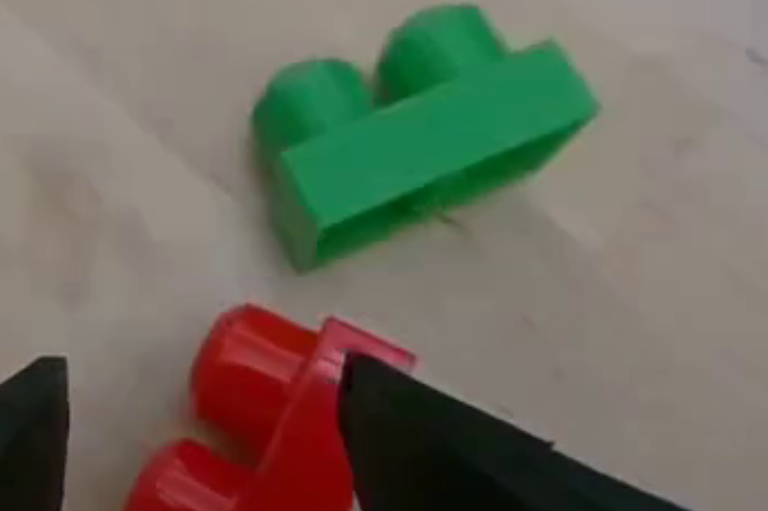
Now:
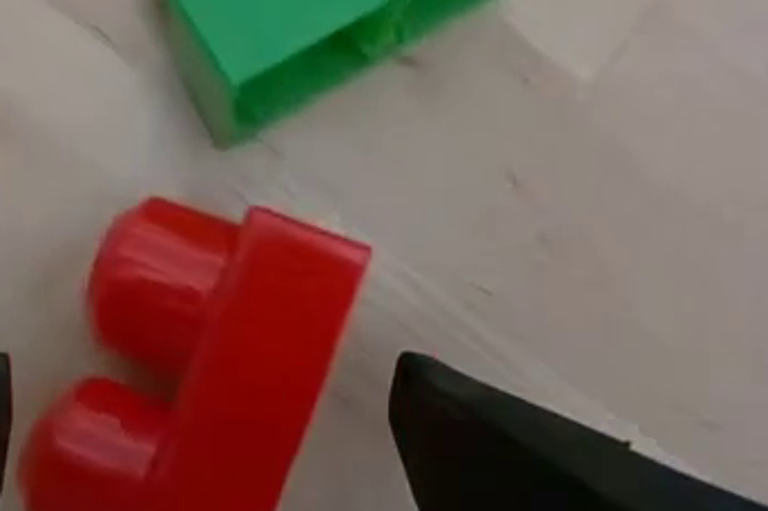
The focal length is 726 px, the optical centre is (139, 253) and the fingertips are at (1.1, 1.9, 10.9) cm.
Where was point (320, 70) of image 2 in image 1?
[384, 222]
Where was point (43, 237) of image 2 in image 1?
[156, 327]
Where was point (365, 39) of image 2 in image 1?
[418, 202]
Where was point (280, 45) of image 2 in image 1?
[358, 202]
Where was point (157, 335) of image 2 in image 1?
[246, 413]
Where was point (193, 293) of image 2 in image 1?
[276, 381]
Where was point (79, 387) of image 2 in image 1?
[177, 447]
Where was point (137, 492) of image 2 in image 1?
out of view
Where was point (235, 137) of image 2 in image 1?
[312, 266]
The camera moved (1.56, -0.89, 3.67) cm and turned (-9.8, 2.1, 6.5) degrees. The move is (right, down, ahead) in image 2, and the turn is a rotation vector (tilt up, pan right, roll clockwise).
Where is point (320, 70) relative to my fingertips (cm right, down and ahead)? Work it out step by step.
In image 1: (384, 222)
Lens distortion: small
Without the rotation = (384, 222) rotated by (9.8, -2.1, -6.5) degrees = (348, 70)
Disparity in x = 348 - 320 = 28 px
Pixels from centre = 348 - 139 = 209 px
Depth = (focal length × move right - pixels from centre × move ahead) / disparity = (726 × 1.56 - 209 × 3.67) / 28 = (1132.56 - 767.03) / 28 = 365.53 / 28 = 13.1 cm
Right of the camera = (x - centre x) × depth / focal length = (320 - 139) × 13.1 / 726 = 3.3 cm
Down from the camera = (y - centre y) × depth / focal length = (70 - 253) × 13.1 / 726 = -3.3 cm
Offset = (right, down, depth) - fingertips = (3.3, -3.3, 13.1) - (1.1, 1.9, 10.9) = (2.2, -5.2, 2.2) cm
Between the fingers? no
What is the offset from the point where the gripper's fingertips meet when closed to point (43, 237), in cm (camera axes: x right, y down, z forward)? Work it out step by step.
In image 1: (156, 327)
Lens distortion: small
Without the rotation = (156, 327) rotated by (9.8, -2.1, -6.5) degrees = (131, 202)
Disparity in x = 131 - 43 = 88 px
Pixels from centre = 131 - 139 = -8 px
Depth = (focal length × move right - pixels from centre × move ahead) / disparity = (726 × 1.56 - (-8) × 3.67) / 88 = (1132.56 - (-29.36)) / 88 = 1161.92 / 88 = 13.2 cm
Right of the camera = (x - centre x) × depth / focal length = (43 - 139) × 13.2 / 726 = -1.7 cm
Down from the camera = (y - centre y) × depth / focal length = (237 - 253) × 13.2 / 726 = -0.3 cm
Offset = (right, down, depth) - fingertips = (-1.7, -0.3, 13.2) - (1.1, 1.9, 10.9) = (-2.8, -2.2, 2.3) cm
Between the fingers? no
